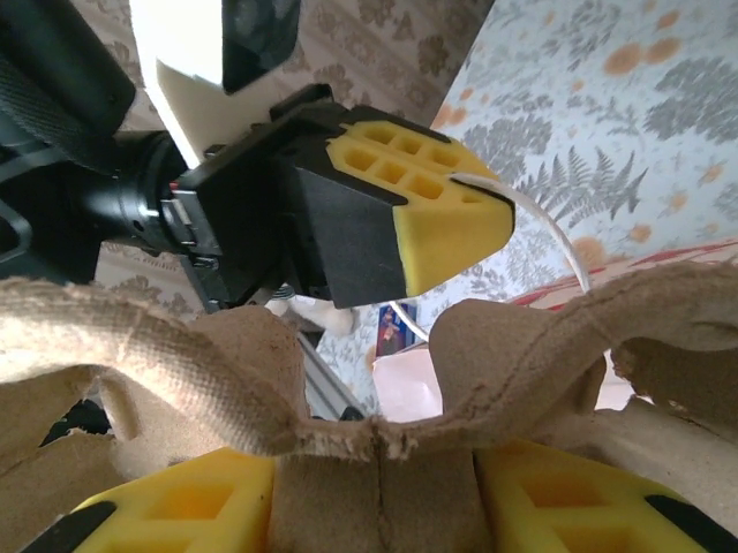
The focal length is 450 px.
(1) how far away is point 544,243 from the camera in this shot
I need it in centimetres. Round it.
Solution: Maybe 52 cm.
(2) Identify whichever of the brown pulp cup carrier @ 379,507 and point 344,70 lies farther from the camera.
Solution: point 344,70
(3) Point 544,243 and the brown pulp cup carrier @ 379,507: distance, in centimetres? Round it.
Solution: Straight line: 50 cm.
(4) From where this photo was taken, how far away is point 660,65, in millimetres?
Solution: Approximately 483 mm.
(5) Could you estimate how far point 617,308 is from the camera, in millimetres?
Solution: 64 mm.
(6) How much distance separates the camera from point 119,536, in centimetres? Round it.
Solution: The depth is 6 cm.
